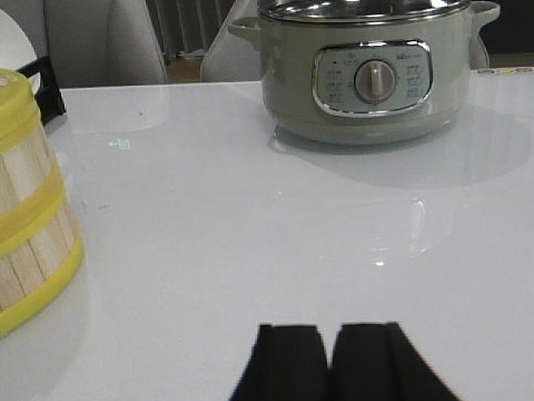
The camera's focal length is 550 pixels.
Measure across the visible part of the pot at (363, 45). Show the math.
Actual size ≈ 27.8 cm
Edge pixels: (230, 25), (468, 79)
Apparent size = sqrt((468 - 230)^2 + (79 - 25)^2) = 244 px
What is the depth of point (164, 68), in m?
0.910
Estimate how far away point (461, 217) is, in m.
0.479
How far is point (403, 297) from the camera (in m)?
0.387
